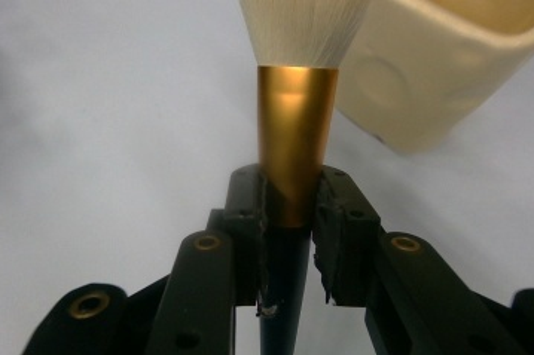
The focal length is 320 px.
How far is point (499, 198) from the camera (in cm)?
19.7
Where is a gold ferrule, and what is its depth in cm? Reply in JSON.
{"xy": [296, 88], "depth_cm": 7.2}
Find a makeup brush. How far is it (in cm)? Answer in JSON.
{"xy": [302, 30], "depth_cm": 6.6}
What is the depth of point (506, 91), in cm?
21.6
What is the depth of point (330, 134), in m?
0.223
